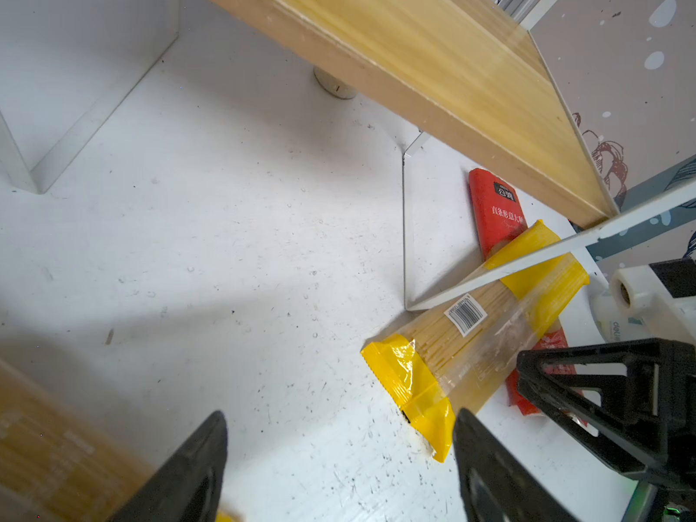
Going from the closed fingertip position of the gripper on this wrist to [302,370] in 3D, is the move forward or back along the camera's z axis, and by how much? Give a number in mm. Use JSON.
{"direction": "forward", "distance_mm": 113}

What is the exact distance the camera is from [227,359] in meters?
0.19

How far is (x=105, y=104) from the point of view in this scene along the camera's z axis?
0.709 ft

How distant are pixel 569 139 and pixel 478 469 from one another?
0.18 metres

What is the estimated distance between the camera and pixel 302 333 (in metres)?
0.22

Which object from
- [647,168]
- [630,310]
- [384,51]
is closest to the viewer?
[384,51]

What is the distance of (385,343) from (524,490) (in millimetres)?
172

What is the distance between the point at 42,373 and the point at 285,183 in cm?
19.9

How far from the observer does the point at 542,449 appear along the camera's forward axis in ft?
0.95

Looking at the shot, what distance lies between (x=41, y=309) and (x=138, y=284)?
45 millimetres

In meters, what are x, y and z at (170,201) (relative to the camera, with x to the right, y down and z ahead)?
(-0.131, -0.041, 0.211)

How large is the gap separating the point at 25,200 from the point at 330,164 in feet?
0.76

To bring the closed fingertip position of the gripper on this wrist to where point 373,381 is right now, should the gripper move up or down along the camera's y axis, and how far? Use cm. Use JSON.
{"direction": "down", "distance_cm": 3.9}

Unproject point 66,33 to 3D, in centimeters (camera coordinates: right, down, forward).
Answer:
(-22.6, -17.1, 22.4)

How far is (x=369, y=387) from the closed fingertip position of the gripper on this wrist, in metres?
0.14

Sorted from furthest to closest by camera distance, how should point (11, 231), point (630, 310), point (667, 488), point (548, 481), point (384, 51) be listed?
point (548, 481)
point (630, 310)
point (667, 488)
point (11, 231)
point (384, 51)

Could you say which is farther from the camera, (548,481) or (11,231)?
(548,481)

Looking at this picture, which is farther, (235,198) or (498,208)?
(498,208)

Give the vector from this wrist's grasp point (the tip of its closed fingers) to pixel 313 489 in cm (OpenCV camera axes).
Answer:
(-1.8, 8.2, 8.7)

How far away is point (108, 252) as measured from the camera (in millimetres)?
179

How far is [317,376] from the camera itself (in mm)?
212

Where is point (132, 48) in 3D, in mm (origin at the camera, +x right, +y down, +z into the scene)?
(-190, -175, 248)

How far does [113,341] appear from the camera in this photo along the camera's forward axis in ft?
0.54

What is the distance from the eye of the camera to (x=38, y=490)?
0.11 metres

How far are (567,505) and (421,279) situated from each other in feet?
0.74

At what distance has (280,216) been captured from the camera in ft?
0.82

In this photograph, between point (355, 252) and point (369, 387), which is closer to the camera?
point (369, 387)
